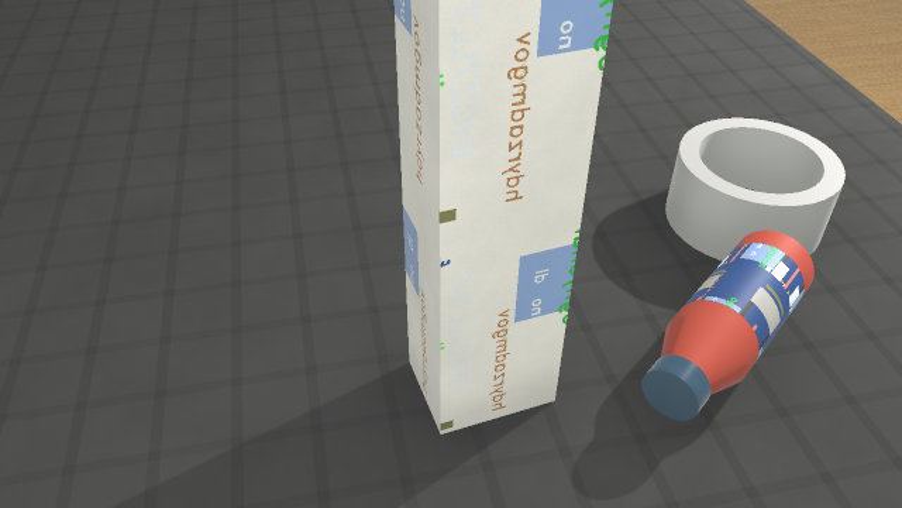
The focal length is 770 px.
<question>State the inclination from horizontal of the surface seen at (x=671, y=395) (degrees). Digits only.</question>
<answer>90</answer>
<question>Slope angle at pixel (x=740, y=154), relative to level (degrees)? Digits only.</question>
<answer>90</answer>
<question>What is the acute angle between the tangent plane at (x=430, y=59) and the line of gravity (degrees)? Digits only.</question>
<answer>0</answer>
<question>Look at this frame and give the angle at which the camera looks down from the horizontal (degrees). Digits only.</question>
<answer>40</answer>
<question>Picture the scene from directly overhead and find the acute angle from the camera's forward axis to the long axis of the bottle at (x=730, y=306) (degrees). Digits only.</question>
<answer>40</answer>
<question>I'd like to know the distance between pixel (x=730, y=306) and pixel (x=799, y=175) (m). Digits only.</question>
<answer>0.17</answer>
